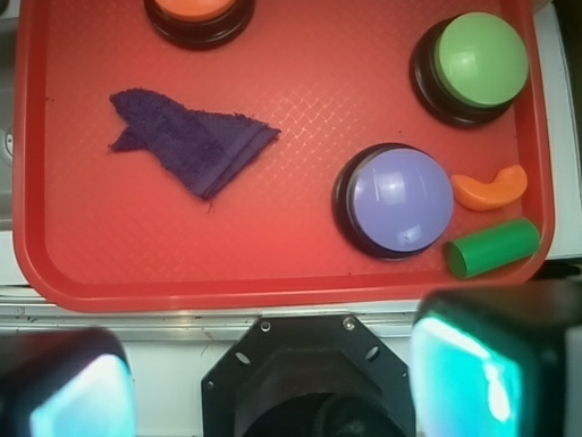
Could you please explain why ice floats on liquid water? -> Ice floats because water expands as it freezes, making ice less dense than liquid water.
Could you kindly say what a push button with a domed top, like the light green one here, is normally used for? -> It is normally pressed to trigger something, such as a sound or a light.
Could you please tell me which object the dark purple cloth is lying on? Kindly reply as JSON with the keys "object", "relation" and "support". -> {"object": "dark purple cloth", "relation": "on", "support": "red tray"}
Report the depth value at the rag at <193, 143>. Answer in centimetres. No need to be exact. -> 27 centimetres.
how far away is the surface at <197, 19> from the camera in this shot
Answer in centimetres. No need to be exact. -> 26 centimetres.
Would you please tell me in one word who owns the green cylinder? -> Unknown
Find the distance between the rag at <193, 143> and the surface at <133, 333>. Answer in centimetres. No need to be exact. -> 15 centimetres.
